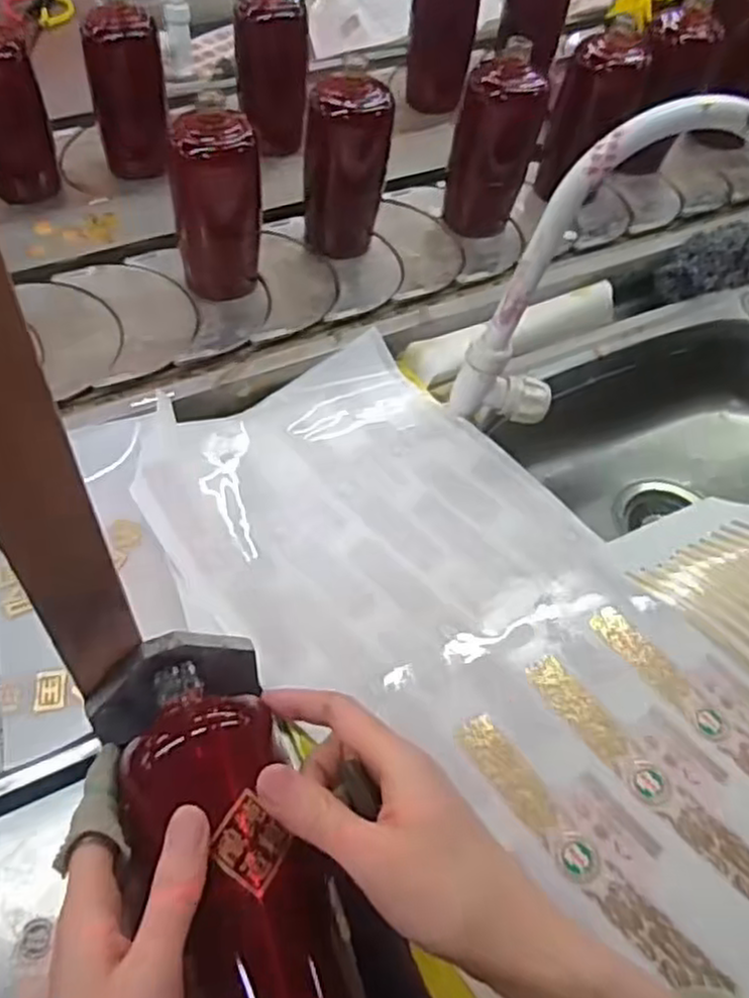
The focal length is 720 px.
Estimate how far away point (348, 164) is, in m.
0.699
